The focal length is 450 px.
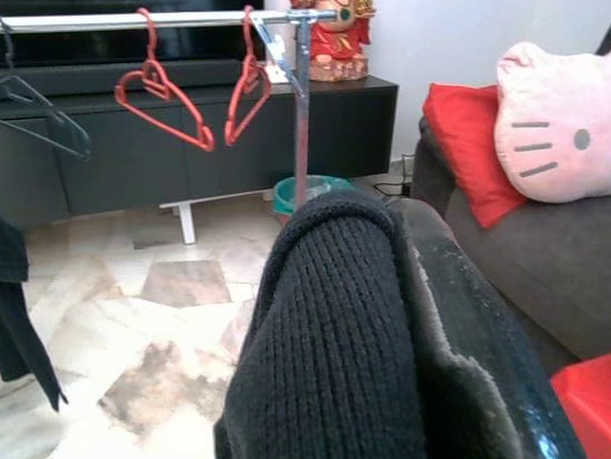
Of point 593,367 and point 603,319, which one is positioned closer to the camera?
point 593,367

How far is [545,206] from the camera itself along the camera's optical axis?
1006 mm

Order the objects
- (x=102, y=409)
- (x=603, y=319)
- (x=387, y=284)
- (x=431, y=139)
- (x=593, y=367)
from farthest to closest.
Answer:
(x=431, y=139) > (x=102, y=409) > (x=603, y=319) > (x=593, y=367) > (x=387, y=284)

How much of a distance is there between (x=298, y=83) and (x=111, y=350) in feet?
2.765

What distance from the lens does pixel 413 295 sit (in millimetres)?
64

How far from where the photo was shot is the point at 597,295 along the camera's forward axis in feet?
2.812

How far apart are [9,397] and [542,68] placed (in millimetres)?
1414

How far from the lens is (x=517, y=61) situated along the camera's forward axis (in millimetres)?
993

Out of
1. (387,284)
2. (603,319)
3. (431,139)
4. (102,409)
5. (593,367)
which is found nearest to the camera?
(387,284)

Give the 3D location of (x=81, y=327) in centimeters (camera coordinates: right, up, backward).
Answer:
(-63.1, -27.6, -125.7)

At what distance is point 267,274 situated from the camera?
0.075m

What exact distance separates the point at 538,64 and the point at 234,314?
991 mm

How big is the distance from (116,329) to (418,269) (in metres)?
1.331

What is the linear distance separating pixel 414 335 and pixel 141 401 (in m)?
1.128

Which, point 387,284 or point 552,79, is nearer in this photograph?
point 387,284

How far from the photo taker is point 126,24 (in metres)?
0.749

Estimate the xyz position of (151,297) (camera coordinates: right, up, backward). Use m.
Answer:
(-0.473, -0.209, -1.374)

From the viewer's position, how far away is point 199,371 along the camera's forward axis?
1.125m

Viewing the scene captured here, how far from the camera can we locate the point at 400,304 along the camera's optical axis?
0.203 ft

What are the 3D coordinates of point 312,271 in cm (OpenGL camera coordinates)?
(0.1, -0.6, -6.4)

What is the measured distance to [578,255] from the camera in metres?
0.906

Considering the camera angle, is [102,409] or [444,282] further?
[102,409]

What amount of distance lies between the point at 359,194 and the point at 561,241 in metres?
1.012
